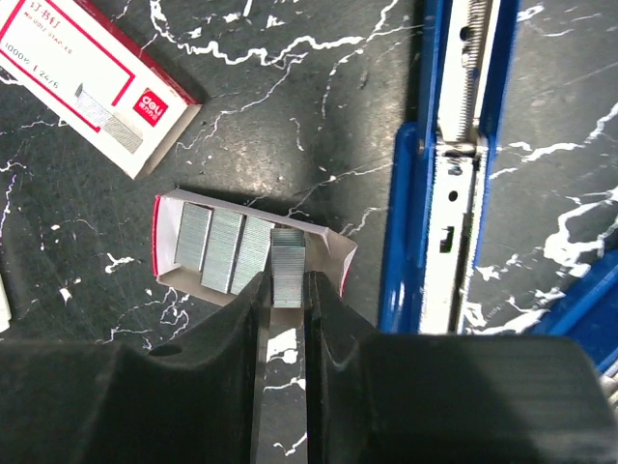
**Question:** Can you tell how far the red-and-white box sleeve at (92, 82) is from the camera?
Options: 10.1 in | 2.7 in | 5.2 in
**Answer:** 5.2 in

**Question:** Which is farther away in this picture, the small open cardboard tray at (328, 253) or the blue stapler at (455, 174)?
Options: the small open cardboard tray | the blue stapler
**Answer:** the small open cardboard tray

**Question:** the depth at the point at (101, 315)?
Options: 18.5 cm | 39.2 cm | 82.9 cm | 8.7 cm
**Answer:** 18.5 cm

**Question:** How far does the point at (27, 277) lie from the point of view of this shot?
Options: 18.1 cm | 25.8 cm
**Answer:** 18.1 cm

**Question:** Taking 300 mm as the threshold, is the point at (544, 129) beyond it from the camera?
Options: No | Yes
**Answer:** No

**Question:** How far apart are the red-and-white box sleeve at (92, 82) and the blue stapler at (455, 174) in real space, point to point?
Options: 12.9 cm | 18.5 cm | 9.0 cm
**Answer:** 12.9 cm

